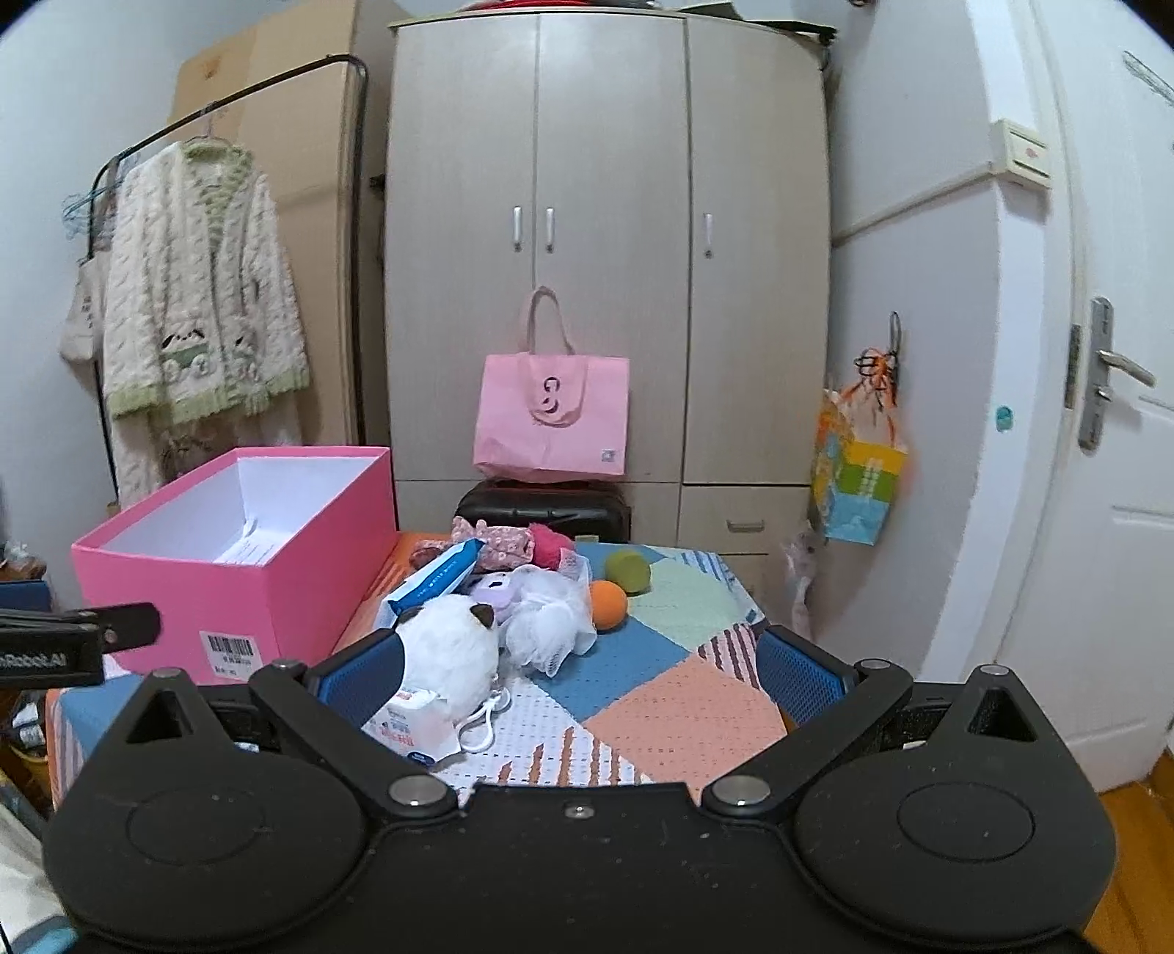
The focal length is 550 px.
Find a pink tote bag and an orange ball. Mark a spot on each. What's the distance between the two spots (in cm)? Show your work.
Pink tote bag: at (552, 415), depth ~ 113.6 cm
Orange ball: at (609, 601), depth ~ 43.3 cm
Gap across the image ~ 28.1 cm
Depth gap = 113.6 - 43.3 = 70.3 cm
Straight-line distance = sqrt(gap across the image**2 + depth gap**2) = sqrt(28.1**2 + 70.3**2) = 75.7 cm
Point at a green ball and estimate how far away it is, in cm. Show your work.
Pixel: (633, 568)
Edge pixels: (604, 572), (650, 572)
Size in pixels = 650 - 604 = 46 px
Real size ~ 4.2 cm
Distance from the camera = focal length * real size / size in pixels = 550 * 4.2 / 46 = 50.2 cm
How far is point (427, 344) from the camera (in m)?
1.194
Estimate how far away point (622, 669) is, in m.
0.396
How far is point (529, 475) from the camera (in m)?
1.160
